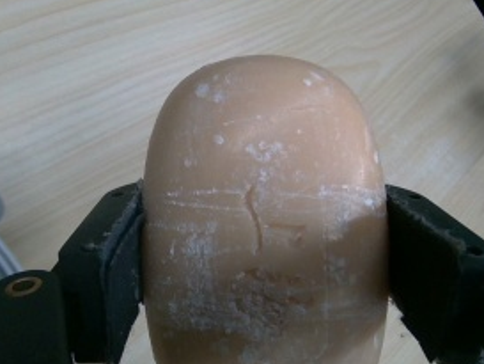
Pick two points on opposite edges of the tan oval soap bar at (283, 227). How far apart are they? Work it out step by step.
Actual size ~ 5.2 cm
Edges: (146, 227), (385, 227)
Apparent size = 385 - 146 = 239 px
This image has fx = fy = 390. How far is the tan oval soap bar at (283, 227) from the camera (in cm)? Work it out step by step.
Depth = focal length * actual size / apparent size = 390 * 5.2 / 239 = 8.5 cm
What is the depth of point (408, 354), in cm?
27.9
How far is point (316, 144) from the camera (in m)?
0.08
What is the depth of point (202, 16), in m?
0.27
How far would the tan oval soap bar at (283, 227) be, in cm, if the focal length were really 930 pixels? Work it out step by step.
Depth = focal length * actual size / apparent size = 930 * 5.2 / 239 = 20.2 cm
